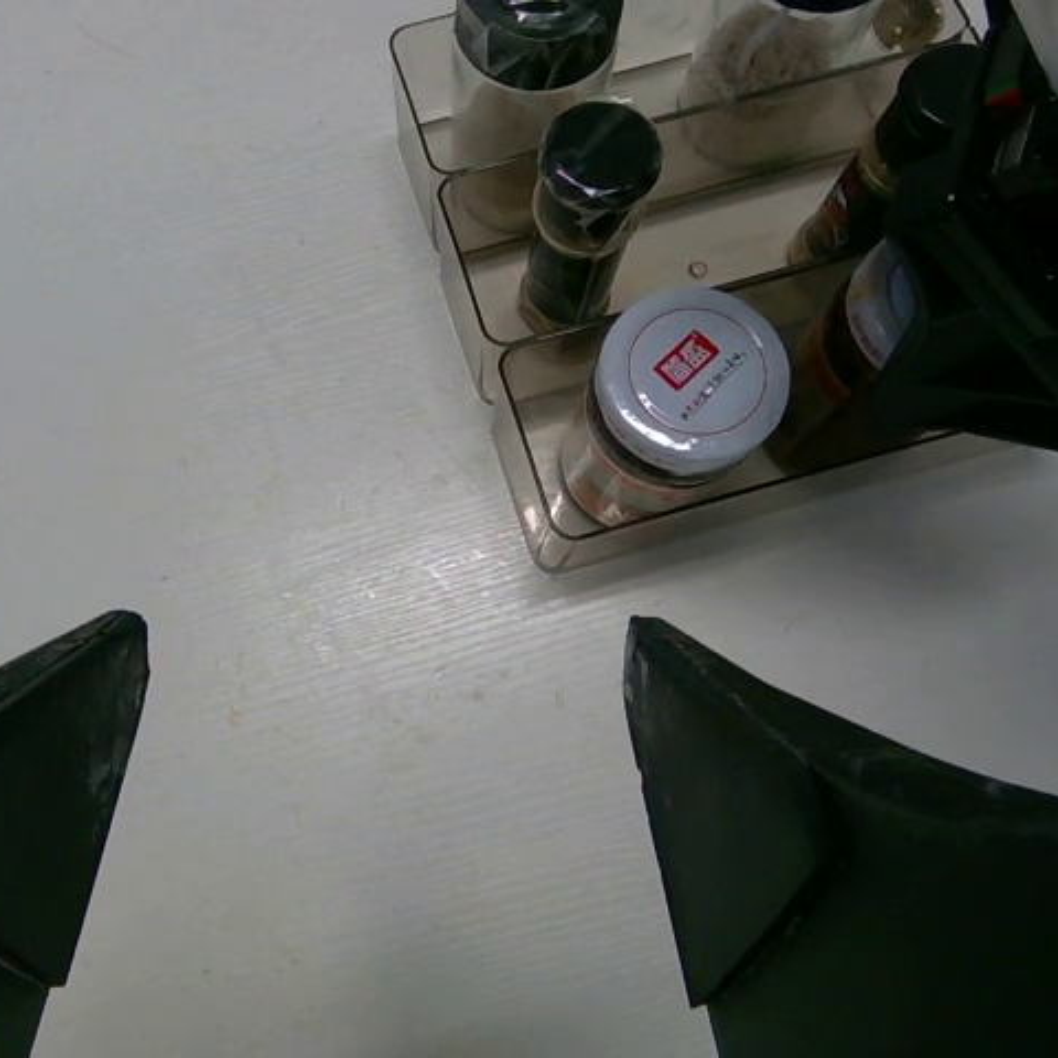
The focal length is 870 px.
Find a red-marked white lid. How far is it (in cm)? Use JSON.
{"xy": [695, 364], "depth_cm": 27.8}
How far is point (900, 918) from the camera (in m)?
0.062
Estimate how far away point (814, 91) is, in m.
0.356
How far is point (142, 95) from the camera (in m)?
0.434
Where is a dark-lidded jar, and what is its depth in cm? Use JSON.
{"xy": [600, 153], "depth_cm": 28.9}
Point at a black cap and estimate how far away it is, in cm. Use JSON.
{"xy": [532, 45], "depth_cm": 30.3}
